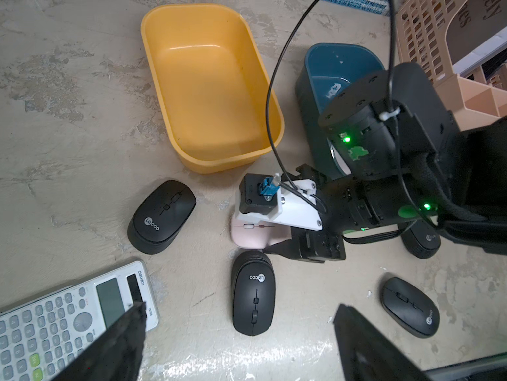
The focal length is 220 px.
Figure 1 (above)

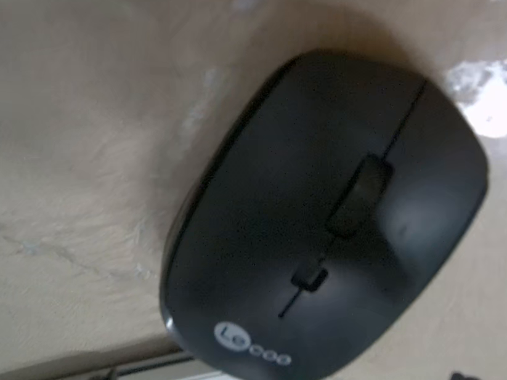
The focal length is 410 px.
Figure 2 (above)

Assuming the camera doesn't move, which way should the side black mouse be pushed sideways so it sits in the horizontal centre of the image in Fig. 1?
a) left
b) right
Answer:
b
